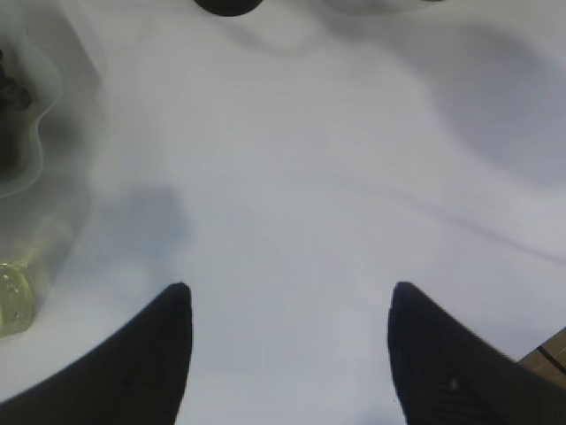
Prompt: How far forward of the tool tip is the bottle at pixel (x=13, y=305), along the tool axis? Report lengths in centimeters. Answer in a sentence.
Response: For the fingertips to be even with the bottle at pixel (x=13, y=305), the arm must advance 18 cm.

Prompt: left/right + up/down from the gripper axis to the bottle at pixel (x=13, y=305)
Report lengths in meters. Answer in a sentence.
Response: The in-plane displacement from the gripper axis to the bottle at pixel (x=13, y=305) amounts to 0.21 m left and 0.12 m down.

